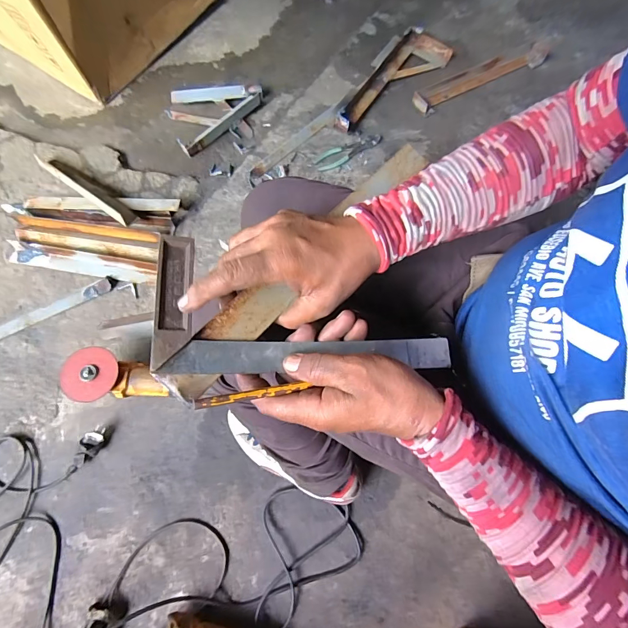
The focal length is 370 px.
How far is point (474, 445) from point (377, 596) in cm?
57.0

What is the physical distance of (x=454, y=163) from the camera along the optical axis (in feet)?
1.03

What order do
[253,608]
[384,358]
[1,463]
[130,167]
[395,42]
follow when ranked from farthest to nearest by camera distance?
[395,42], [130,167], [1,463], [253,608], [384,358]

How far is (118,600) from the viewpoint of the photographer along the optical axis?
0.64m

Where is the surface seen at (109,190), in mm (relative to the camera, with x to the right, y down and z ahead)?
(-522, -314, 935)

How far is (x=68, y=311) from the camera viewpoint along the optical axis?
32.34 inches

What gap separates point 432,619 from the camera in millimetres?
650

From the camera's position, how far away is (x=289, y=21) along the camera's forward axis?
1.18 m

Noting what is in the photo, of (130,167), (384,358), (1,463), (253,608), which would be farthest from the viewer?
(130,167)

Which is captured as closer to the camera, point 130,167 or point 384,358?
point 384,358

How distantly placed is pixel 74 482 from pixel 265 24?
54.50 inches

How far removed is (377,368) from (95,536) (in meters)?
0.71

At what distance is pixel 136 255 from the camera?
85.3 centimetres

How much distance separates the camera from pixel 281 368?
0.30 meters

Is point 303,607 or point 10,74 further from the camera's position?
point 10,74

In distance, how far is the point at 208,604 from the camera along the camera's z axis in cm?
63.5

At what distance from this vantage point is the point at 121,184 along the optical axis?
3.137ft

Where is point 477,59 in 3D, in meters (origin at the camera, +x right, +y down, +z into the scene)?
(0.484, -0.753, 1.085)

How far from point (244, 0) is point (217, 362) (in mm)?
1411

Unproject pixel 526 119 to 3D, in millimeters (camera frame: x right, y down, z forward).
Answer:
(176, -161, 304)

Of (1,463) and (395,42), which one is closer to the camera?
(1,463)

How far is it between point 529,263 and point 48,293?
952 millimetres

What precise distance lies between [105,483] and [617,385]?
81.4 centimetres
